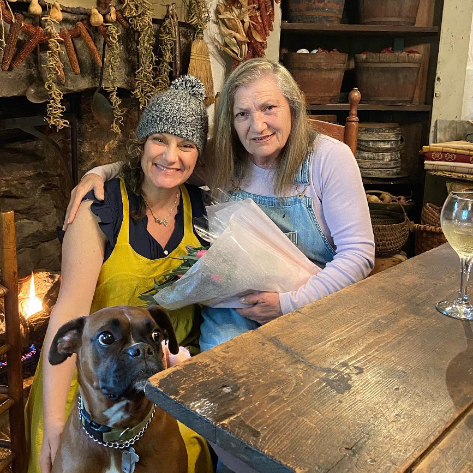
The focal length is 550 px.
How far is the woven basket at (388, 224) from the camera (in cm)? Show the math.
Opposite edges: (379, 191), (389, 257)
Actual size ≈ 35.6 cm
Size in pixels = √((389 - 379)² + (257 - 191)²) = 67 px
Depth = focal length × actual size / size in pixels = 550 × 35.6 / 67 = 292.2 cm
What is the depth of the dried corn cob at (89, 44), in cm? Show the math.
Opposite edges: (70, 30), (101, 65)
Actual size ≈ 19.1 cm
Size in pixels = √((101 - 70)² + (65 - 30)²) = 47 px
Depth = focal length × actual size / size in pixels = 550 × 19.1 / 47 = 223.5 cm
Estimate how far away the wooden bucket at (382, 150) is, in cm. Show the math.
Opposite edges: (379, 123), (379, 177)
Actual size ≈ 32.3 cm
Size in pixels = 177 - 123 = 54 px
Depth = focal length × actual size / size in pixels = 550 × 32.3 / 54 = 329.0 cm
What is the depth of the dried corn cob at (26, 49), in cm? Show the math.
Opposite edges: (41, 27), (13, 67)
Actual size ≈ 18.1 cm
Size in pixels = √((41 - 13)² + (67 - 27)²) = 49 px
Depth = focal length × actual size / size in pixels = 550 × 18.1 / 49 = 203.2 cm
